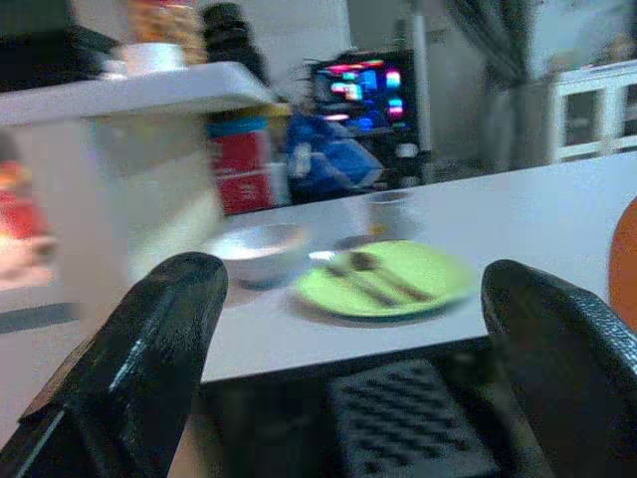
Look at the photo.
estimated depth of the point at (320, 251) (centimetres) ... 71
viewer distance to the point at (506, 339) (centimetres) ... 9
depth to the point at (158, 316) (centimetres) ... 7
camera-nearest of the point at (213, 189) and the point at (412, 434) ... point at (412, 434)
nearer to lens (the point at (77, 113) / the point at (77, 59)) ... point at (77, 113)
